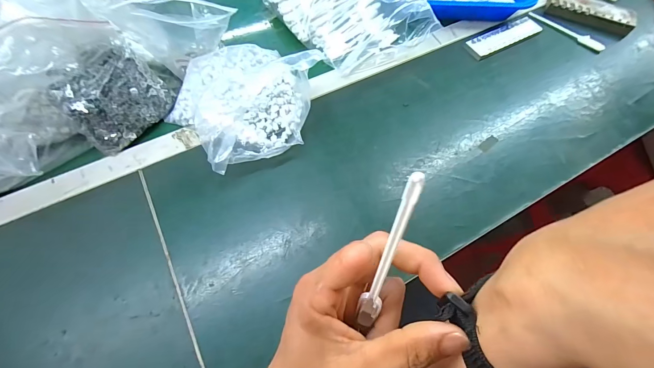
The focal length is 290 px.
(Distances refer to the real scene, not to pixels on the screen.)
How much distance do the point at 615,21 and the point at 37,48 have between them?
0.863 meters

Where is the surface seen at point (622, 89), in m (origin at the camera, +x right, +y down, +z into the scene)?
(0.482, -0.153, 0.475)

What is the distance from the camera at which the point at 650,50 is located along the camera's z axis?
0.511 m

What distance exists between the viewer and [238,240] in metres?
0.355

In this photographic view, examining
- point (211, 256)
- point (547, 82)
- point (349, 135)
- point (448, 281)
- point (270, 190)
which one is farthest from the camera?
point (547, 82)

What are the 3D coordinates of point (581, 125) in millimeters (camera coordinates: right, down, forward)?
(386, -89, 442)

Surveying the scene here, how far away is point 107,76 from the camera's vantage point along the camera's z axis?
361mm

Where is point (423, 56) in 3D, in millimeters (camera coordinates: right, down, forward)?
(165, -218, 500)

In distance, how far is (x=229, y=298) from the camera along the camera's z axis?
32.8 centimetres

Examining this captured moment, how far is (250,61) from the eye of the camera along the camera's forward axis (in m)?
0.429

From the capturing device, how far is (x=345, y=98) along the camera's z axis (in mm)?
461

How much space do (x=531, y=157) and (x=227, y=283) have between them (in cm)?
43.9

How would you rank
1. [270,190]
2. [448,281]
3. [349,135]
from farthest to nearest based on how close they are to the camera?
[349,135] > [270,190] > [448,281]

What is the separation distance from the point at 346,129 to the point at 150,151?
0.280 m

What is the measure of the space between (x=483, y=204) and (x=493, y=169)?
0.059 metres

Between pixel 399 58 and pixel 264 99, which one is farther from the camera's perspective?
pixel 399 58

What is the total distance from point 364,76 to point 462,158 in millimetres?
204

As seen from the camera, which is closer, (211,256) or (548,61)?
(211,256)

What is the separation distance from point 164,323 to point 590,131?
62.7 centimetres

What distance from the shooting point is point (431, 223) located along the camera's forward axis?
1.198 feet

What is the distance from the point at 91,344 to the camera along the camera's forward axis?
11.81 inches

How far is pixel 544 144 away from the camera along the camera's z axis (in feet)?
1.384

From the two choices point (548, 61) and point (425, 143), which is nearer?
point (425, 143)
